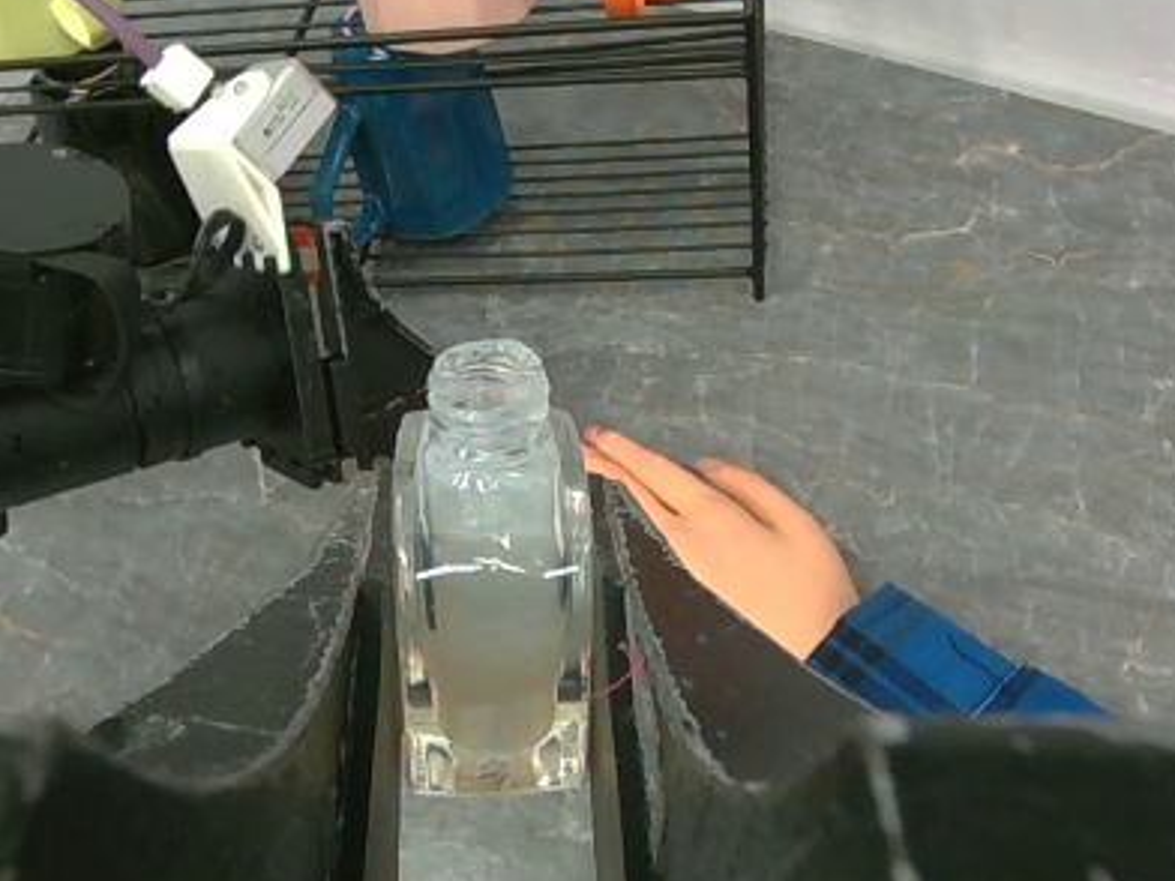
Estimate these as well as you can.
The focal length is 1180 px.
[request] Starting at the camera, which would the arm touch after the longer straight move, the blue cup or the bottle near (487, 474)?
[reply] The blue cup
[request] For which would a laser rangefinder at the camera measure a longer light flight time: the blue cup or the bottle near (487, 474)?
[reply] The blue cup
